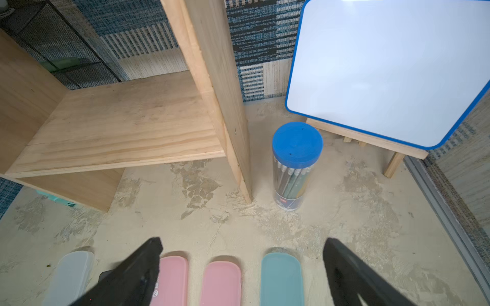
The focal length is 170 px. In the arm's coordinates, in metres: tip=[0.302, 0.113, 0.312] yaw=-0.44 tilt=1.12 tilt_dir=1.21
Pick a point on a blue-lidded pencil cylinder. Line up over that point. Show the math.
Blue-lidded pencil cylinder: pixel (296, 139)
Going straight down, the gripper lands at: (266, 280)
Gap right in the picture: about 0.062 m
Gap up in the picture: about 0.142 m
Picture right, in the arm's axes = (cos(yaw), sin(yaw)) = (cos(-0.44), sin(-0.44)) = (0.905, -0.426)
Picture up, in the arm's axes = (-sin(yaw), cos(yaw)) = (0.426, 0.905)
Move = gap right * picture right + gap up * picture up = 0.062 * (0.905, -0.426) + 0.142 * (0.426, 0.905) = (0.117, 0.102) m
New position = tip + move = (0.302, 0.113) + (0.117, 0.102) = (0.419, 0.215) m
Length of the move = sqrt(0.117^2 + 0.102^2) = 0.155 m
Lined up already (within 0.02 m)? 0.155 >= 0.02, so no
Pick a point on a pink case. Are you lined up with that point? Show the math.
Pink case: pixel (222, 279)
Going straight down, the gripper lands at: (266, 280)
Gap right in the picture: about -0.087 m
Gap up in the picture: about 0.001 m
Picture right, in the arm's axes = (cos(yaw), sin(yaw)) = (cos(-0.44), sin(-0.44)) = (0.905, -0.426)
Picture up, in the arm's axes = (-sin(yaw), cos(yaw)) = (0.426, 0.905)
Move = gap right * picture right + gap up * picture up = -0.087 * (0.905, -0.426) + 0.001 * (0.426, 0.905) = (-0.078, 0.038) m
New position = tip + move = (0.302, 0.113) + (-0.078, 0.038) = (0.224, 0.151) m
Length of the move = sqrt((-0.078)^2 + 0.038^2) = 0.087 m
Lined up (within 0.02 m)? 0.087 >= 0.02, so no
